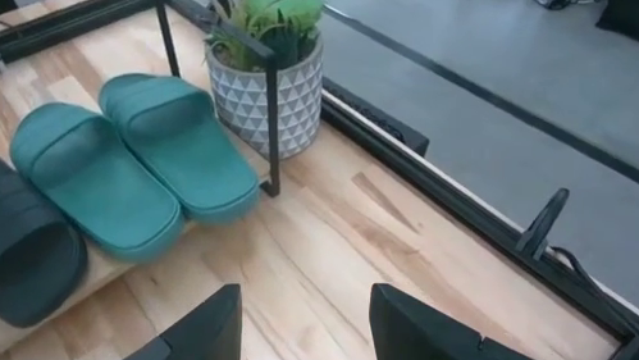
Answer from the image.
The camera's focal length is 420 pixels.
Distance from the jaw tips to the black slide at pixel 3,233 along the approach axis in cm? Leave out the unit.
=> 22.9
How much reach is still needed along the approach axis to get level with the teal slide at pixel 159,110 in cm? Leave out the unit.
=> 35.3
Q: in the end effector's frame, how should the end effector translate to align with the teal slide at pixel 159,110 in cm? Leave out the unit. Count left and up as positive.
=> 12.4, 1.7
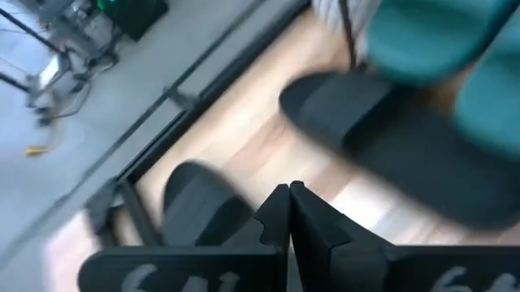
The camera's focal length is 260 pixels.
Distance from the jaw tips to the teal slide at pixel 428,36 along the approach axis in cm? Leave out the unit.
=> 14.8
How much reach is still needed along the approach axis to get level with the black slide at pixel 358,113 in cm? Leave out the unit.
=> 12.4
Q: in the end effector's frame, how should the end effector translate to align with the teal slide at pixel 428,36 in cm? Leave out the unit. Count left and up as positive.
=> -13.3, 7.1
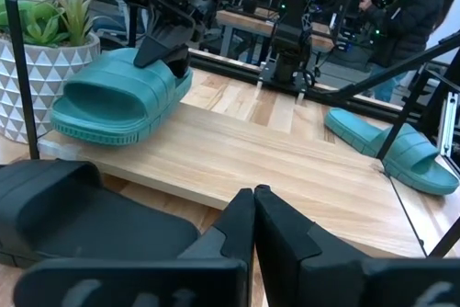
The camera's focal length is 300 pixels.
Distance from the jaw tips to the teal slide at pixel 120,99 along the approach axis in cm? Leave out the unit.
=> 21.1
How much reach is still needed along the approach axis to get level with the black slide at pixel 20,213 in cm? Leave out the unit.
=> 8.4
Q: in the end effector's frame, how should the end effector translate to align with the black slide at pixel 20,213 in cm? Leave out the unit. Count left and up as positive.
=> 15.5, -6.0
